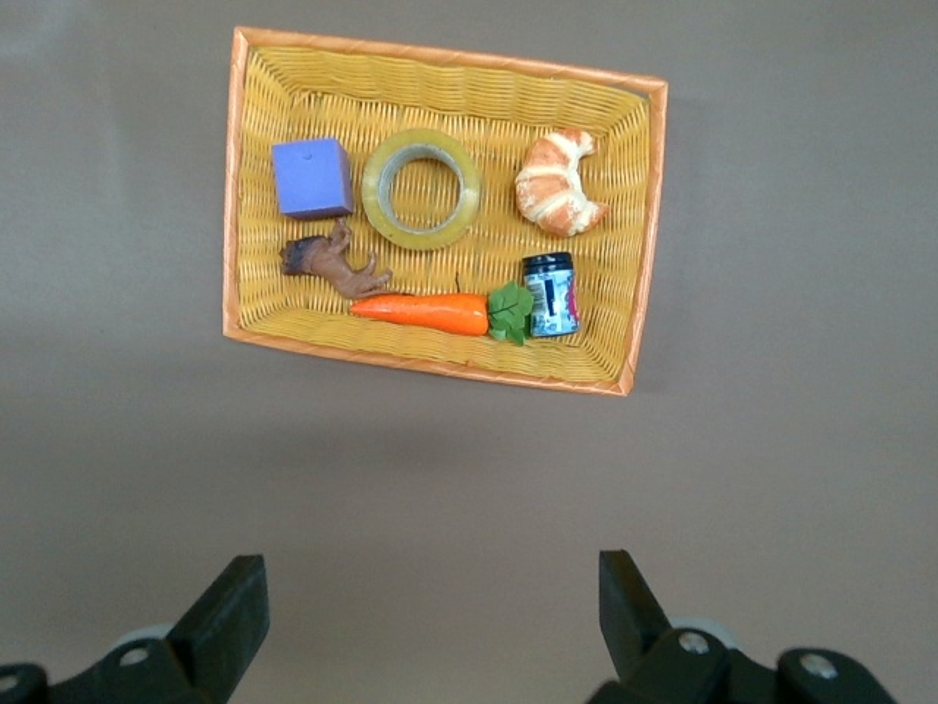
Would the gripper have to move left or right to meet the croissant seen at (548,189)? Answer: Right
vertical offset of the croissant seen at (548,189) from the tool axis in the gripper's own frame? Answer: Up by 6.7 inches
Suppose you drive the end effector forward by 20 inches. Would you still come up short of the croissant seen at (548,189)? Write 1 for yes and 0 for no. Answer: 0
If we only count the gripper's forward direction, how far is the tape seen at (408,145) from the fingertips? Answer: About 15.5 inches
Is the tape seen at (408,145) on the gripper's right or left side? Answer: Left
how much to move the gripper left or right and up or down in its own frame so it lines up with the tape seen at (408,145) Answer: Left by 1.8 inches, then up by 8.3 inches
